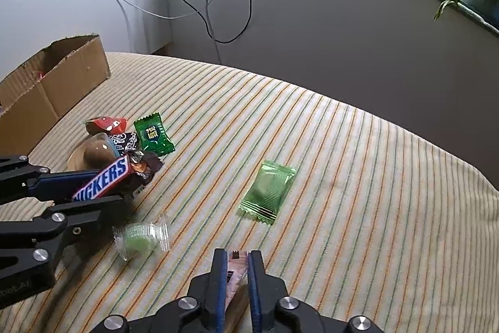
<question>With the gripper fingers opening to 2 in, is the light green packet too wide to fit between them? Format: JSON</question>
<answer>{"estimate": false}</answer>
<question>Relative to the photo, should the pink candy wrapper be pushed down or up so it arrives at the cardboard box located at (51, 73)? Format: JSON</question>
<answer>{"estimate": "up"}</answer>
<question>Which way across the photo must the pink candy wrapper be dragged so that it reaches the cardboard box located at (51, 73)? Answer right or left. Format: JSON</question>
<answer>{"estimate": "left"}</answer>
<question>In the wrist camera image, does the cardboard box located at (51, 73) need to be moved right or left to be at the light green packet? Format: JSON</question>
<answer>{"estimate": "right"}</answer>
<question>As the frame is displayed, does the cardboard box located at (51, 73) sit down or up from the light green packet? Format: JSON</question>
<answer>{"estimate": "up"}</answer>
